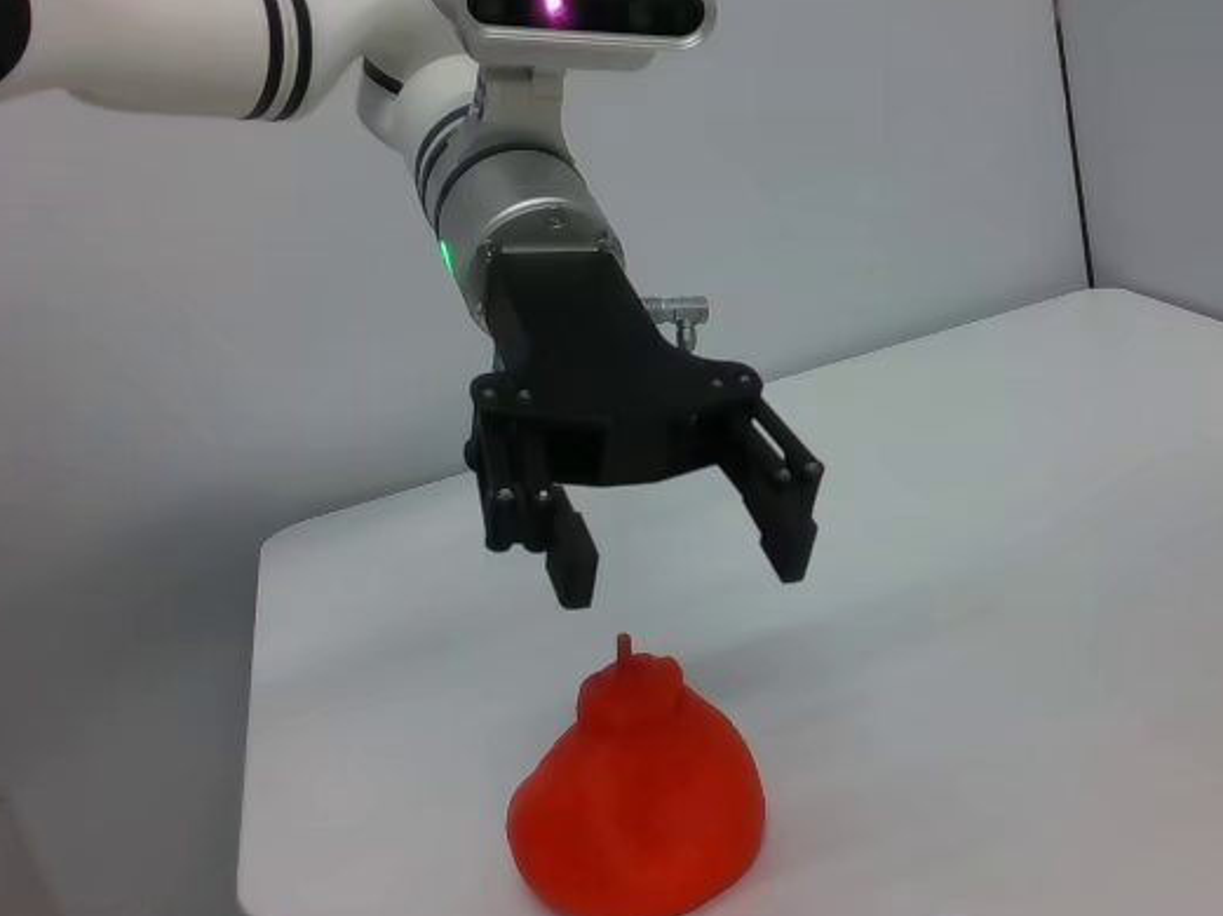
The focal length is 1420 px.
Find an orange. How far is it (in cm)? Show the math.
Position in the image: (634, 806)
Endpoints: (553, 748), (748, 869)
Apparent size = √((748 − 553)² + (869 − 748)²) = 229 px
True size ≈ 7.4 cm
Distance = focal length × true size / apparent size = 1420 × 7.4 / 229 = 45.9 cm
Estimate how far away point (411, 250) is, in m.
0.860
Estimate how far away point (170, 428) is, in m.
0.846
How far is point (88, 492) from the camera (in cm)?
84.1
